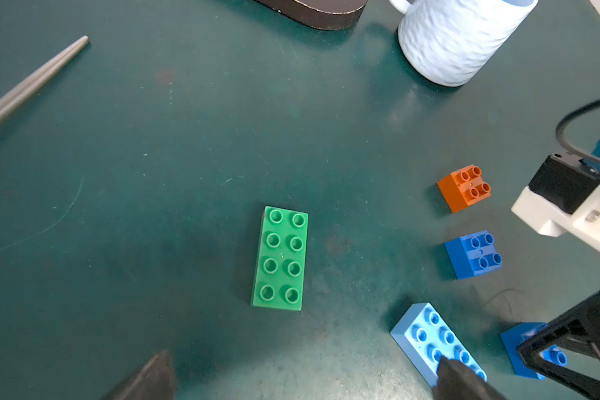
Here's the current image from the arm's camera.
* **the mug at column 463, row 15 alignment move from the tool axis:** Right 143 millimetres, up 129 millimetres
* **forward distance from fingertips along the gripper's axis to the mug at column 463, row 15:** 236 millimetres
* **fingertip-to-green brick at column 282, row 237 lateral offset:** Left 16 millimetres
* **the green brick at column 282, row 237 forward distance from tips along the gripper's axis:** 103 millimetres
